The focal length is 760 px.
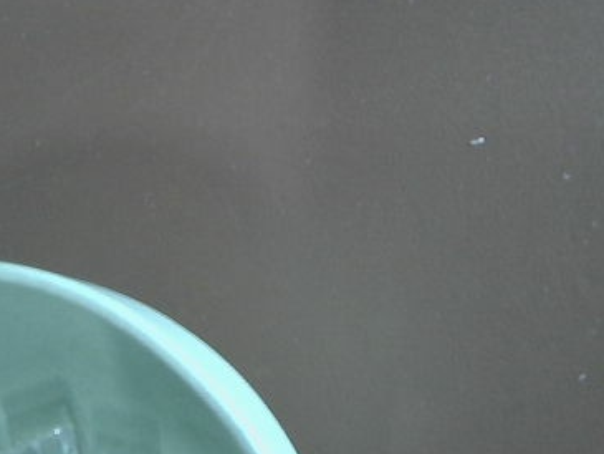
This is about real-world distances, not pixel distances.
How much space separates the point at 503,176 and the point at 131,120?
0.311 ft

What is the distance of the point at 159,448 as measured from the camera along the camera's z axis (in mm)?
179

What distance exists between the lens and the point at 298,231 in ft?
0.618

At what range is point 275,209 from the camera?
0.622 ft

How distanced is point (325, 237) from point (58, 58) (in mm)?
88

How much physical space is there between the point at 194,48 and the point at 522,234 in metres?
0.092

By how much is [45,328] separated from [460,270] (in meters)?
0.096

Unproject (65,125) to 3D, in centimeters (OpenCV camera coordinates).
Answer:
(-6.4, -2.8, 20.4)

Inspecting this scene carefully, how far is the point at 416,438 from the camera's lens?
0.182 m

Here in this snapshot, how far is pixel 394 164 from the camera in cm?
18.2

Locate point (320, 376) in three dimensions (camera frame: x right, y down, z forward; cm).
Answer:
(0.4, 3.6, 18.8)

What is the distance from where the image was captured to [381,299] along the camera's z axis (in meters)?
0.184

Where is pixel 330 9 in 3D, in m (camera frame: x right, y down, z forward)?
(0.007, -0.053, 0.185)

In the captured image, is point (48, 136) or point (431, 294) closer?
point (431, 294)

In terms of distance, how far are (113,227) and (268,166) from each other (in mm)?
46

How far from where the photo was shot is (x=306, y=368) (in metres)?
0.188

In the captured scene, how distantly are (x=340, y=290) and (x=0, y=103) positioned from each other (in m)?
0.108

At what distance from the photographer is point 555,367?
175 mm

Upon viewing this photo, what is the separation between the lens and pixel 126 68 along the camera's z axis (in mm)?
198

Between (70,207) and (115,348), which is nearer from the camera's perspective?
(115,348)
